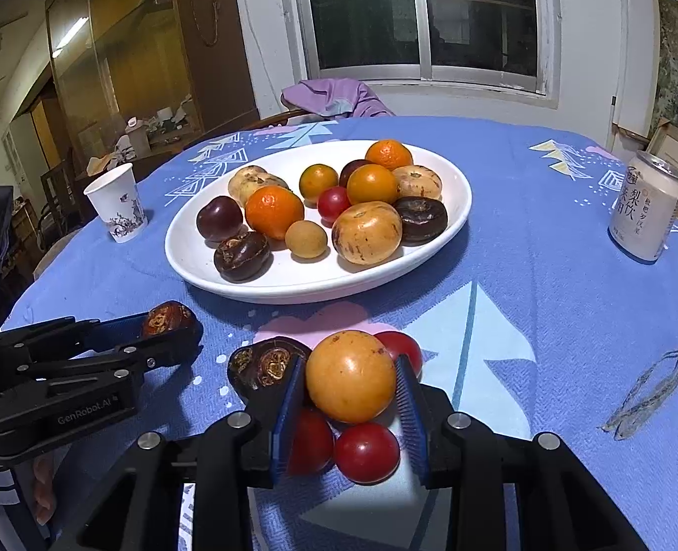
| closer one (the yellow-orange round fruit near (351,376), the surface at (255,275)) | the yellow-orange round fruit near (351,376) |
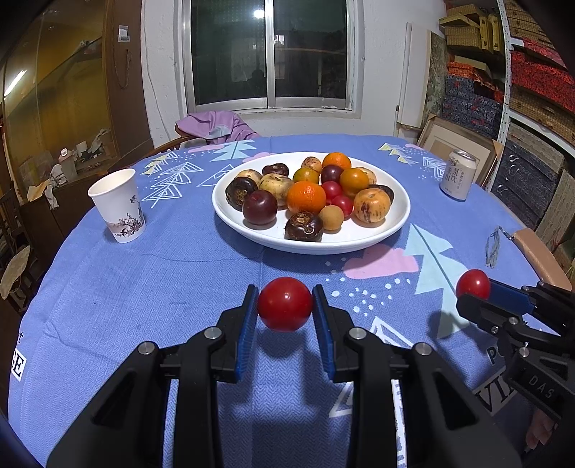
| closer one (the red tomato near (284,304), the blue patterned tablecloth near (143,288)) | the red tomato |
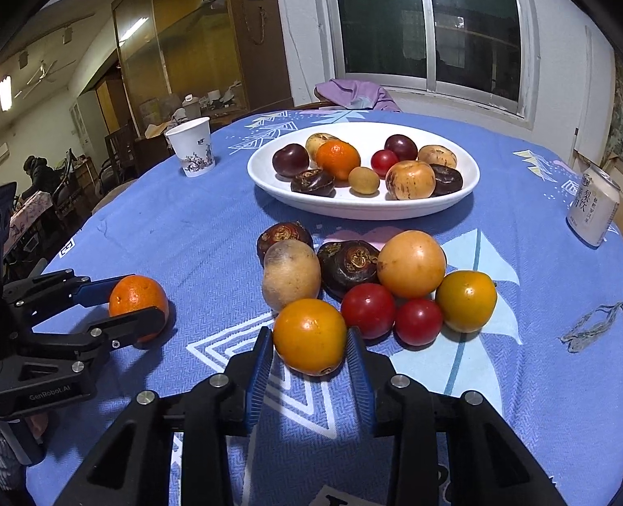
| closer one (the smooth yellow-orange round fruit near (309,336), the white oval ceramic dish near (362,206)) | the smooth yellow-orange round fruit |
